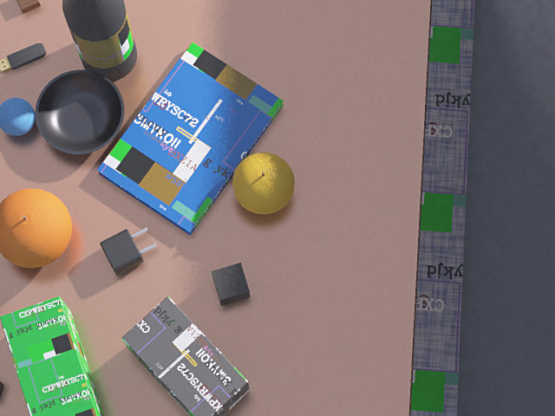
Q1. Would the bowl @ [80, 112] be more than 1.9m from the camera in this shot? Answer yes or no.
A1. No.

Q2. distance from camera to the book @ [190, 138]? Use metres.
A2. Approx. 1.49m.

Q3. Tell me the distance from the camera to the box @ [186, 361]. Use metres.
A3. Approx. 1.37m.

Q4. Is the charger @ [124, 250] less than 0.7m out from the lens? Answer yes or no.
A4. No.

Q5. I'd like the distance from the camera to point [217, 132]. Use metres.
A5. Approx. 1.49m.

